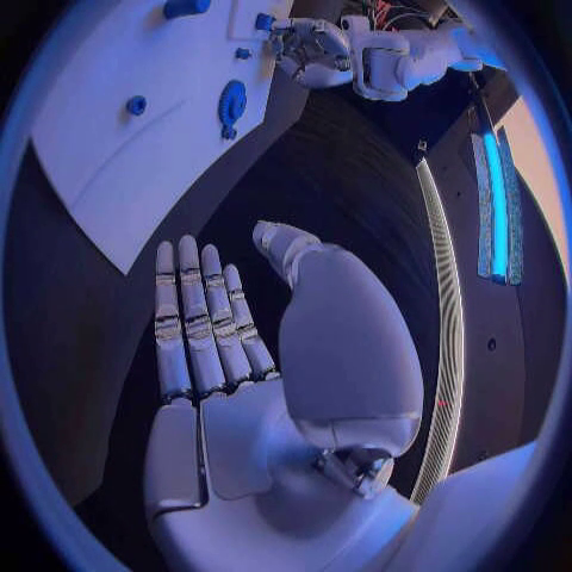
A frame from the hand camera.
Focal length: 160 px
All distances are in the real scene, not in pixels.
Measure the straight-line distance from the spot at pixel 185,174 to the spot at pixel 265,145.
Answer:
34.6 cm
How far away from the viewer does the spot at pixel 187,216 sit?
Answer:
25.4 cm
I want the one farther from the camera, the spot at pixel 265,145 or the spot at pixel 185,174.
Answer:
The spot at pixel 265,145
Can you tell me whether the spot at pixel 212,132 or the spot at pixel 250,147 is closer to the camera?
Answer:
The spot at pixel 212,132
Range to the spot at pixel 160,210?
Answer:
17.3 cm
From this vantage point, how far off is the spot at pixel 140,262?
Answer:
17.5 cm
